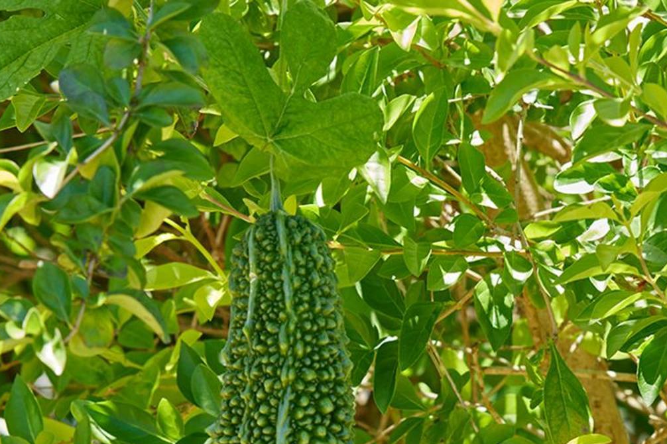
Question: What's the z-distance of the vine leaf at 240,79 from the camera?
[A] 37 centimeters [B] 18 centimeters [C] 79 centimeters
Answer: C

